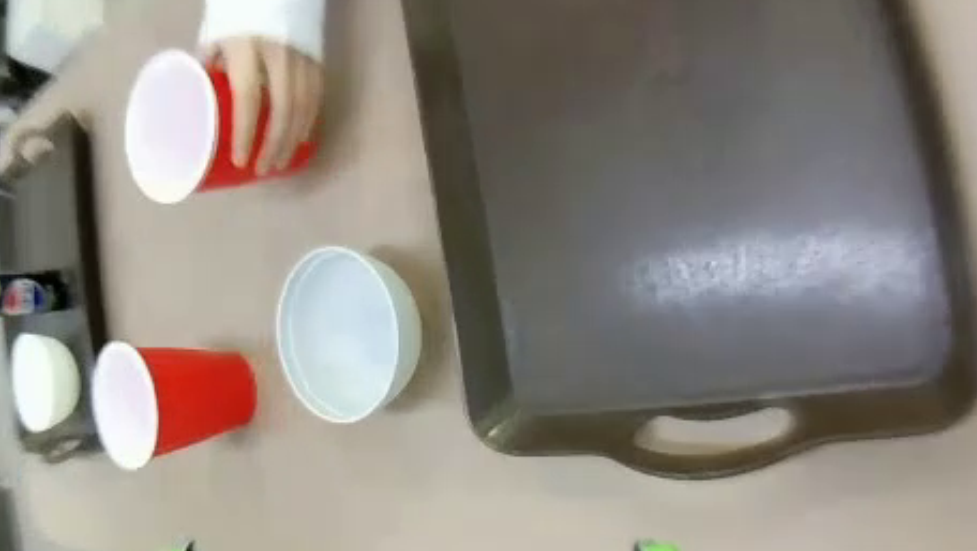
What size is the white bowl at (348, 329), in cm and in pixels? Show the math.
True span ~ 11.3 cm
Edge pixels: (349, 249), (349, 421)
Span in the image = 421 - 249 = 172 px
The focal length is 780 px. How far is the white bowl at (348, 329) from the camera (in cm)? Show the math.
Depth = focal length * true span / span in the image = 780 * 11.3 / 172 = 51.2 cm
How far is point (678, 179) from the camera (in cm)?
37.4
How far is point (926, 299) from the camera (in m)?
0.295
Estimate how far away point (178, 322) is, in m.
0.708
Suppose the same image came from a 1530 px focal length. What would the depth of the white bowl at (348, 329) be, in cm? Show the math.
Depth = focal length * true span / span in the image = 1530 * 11.3 / 172 = 100.5 cm
